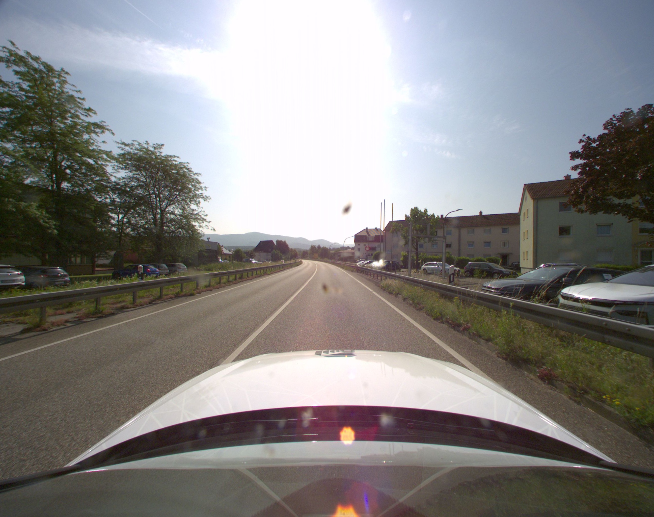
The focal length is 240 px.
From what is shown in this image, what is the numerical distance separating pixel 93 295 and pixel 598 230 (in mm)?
38748

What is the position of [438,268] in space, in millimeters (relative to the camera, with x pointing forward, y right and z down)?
(25147, 11041, 1168)

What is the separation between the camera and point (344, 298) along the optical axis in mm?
9280

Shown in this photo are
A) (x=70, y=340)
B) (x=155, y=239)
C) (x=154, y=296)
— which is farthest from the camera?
(x=155, y=239)

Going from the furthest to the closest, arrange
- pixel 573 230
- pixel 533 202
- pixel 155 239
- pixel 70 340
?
pixel 155 239, pixel 533 202, pixel 573 230, pixel 70 340

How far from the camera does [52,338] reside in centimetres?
501

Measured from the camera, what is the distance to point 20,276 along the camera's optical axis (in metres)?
13.4

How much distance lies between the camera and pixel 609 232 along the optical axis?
24700 mm

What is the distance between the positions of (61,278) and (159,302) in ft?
41.9

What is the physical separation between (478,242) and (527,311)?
52087mm

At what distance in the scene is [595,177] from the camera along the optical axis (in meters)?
12.2

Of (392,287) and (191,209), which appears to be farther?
(191,209)

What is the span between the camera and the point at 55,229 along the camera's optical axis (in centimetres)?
2061

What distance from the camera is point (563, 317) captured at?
3418mm

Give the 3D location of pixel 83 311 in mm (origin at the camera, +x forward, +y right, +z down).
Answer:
(7353, -7462, 1621)

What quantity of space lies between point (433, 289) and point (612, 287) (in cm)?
353

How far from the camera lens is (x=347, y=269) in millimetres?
31716

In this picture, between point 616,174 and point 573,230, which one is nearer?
point 616,174

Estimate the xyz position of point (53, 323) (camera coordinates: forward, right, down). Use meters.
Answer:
(5.88, -6.69, 1.58)

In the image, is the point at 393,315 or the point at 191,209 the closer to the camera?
the point at 393,315

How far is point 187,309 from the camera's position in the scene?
787 cm

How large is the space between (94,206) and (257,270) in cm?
1530

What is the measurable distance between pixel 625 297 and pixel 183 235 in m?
37.1
